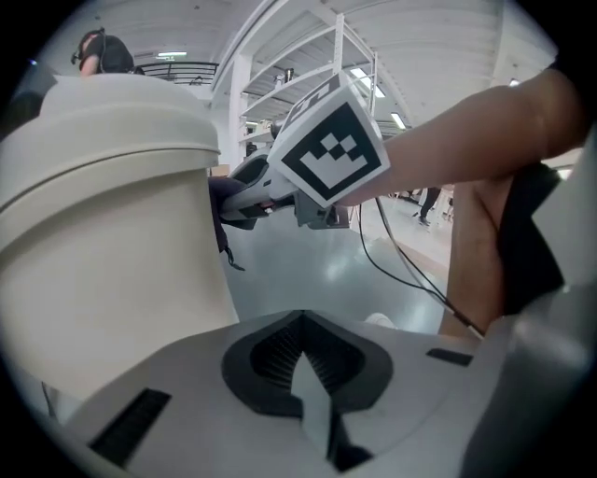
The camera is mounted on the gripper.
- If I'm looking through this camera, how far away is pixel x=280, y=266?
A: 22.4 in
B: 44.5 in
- A
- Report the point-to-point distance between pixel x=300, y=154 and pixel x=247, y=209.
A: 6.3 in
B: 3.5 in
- B
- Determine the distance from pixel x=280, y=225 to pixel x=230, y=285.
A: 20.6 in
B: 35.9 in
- A
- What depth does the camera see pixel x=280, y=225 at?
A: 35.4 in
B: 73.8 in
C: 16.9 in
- A
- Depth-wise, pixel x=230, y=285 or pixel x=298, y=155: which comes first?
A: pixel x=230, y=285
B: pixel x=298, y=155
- B
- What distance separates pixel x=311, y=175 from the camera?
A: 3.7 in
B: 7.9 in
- A
